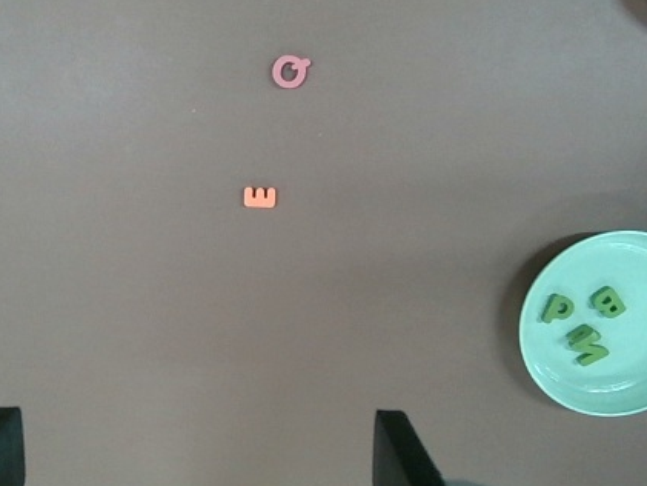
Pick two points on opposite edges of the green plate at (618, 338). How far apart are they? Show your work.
Actual span ≈ 19.6 cm
Edge pixels: (618, 231), (618, 414)
Span in pixels = 414 - 231 = 183 px
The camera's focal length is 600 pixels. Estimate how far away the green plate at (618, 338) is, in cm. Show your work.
Depth = focal length · actual span / span in pixels = 600 · 19.6 / 183 = 64.3 cm
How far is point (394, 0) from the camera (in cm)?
58.4
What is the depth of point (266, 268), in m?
0.633
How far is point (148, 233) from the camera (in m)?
0.631
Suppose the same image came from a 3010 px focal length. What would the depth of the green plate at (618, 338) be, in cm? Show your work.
Depth = focal length · actual span / span in pixels = 3010 · 19.6 / 183 = 322.4 cm
